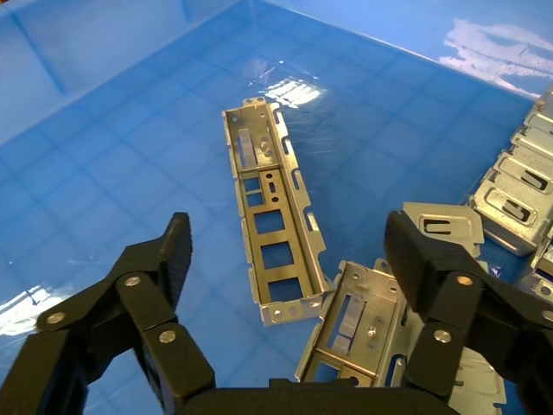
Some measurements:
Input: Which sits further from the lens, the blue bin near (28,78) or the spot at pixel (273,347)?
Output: blue bin near (28,78)
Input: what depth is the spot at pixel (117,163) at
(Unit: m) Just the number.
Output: 0.244
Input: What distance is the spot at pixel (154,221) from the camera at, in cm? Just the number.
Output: 21.6
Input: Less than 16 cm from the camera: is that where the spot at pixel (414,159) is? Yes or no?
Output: No
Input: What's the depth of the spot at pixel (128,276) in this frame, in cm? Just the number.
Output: 11.3
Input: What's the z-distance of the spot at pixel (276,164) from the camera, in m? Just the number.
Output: 0.216
